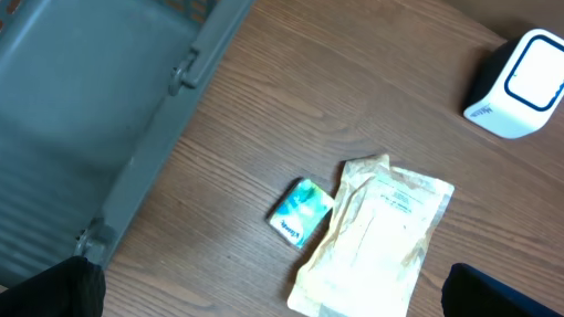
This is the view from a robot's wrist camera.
Input: Depth-wise, the spot at pixel (4,125) or the spot at pixel (447,70): which comes first?
Output: The spot at pixel (4,125) is closer to the camera.
Input: From where this photo was taken, how far away is the spot at pixel (217,143)?
Output: The depth is 46.2 centimeters.
Input: Depth to the spot at pixel (405,78), please.
Output: 52.0 centimeters or so.
Input: From where this photo was taken, how far away is the spot at pixel (552,306)?
Output: 51.9 centimeters or so.
Input: depth from camera for the spot at pixel (393,202)
Output: Depth: 45.3 centimeters.
Input: i need the depth for the spot at pixel (340,33)
Output: It's roughly 51.0 centimeters from the lens.
Input: how far between the spot at pixel (340,33) and the spot at pixel (393,202)
Output: approx 24.6 centimeters
